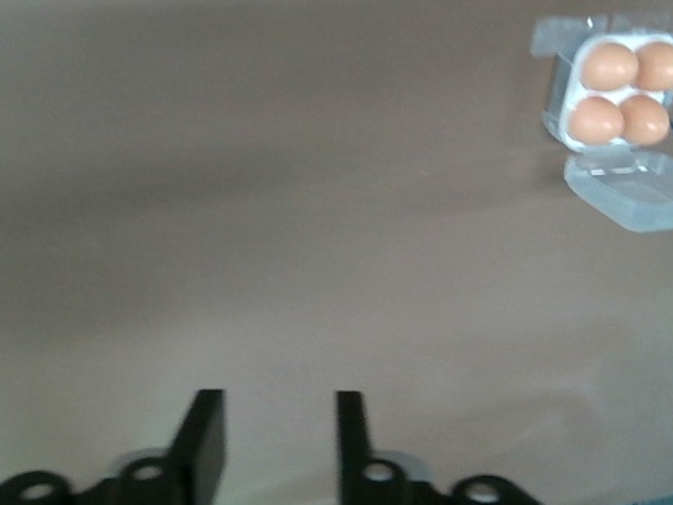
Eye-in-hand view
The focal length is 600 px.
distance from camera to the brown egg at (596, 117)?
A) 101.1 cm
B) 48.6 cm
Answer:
B)
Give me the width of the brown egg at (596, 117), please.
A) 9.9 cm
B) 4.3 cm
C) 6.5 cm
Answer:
B)
